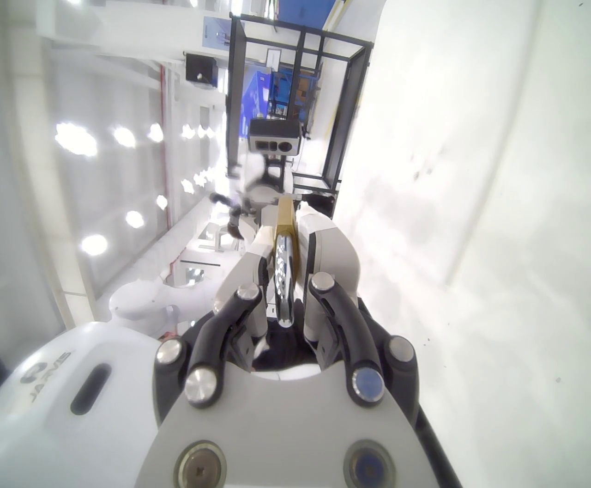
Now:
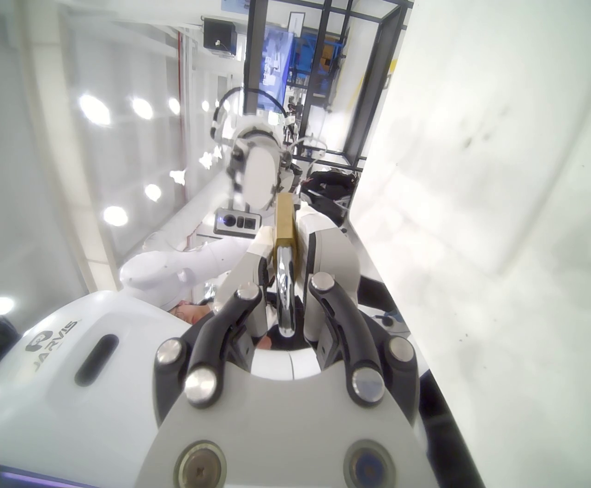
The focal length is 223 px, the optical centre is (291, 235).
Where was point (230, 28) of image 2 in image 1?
[211, 63]
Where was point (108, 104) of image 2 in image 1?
[92, 133]
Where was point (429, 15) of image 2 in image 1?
[385, 65]
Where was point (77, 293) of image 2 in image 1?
[53, 328]
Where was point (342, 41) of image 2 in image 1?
[316, 75]
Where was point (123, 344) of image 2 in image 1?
[117, 373]
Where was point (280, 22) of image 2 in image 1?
[258, 58]
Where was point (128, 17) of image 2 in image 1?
[111, 51]
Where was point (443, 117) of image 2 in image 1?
[399, 153]
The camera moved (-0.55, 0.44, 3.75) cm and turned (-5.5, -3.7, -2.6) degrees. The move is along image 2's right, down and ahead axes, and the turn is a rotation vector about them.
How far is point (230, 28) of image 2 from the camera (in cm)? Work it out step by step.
Match in image 1: (211, 63)
Lens distortion: too large to triangulate
Estimated depth ≈ 375.4 cm
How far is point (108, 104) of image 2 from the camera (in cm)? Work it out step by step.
Match in image 1: (92, 133)
Lens distortion: too large to triangulate
Estimated depth ≈ 340.2 cm
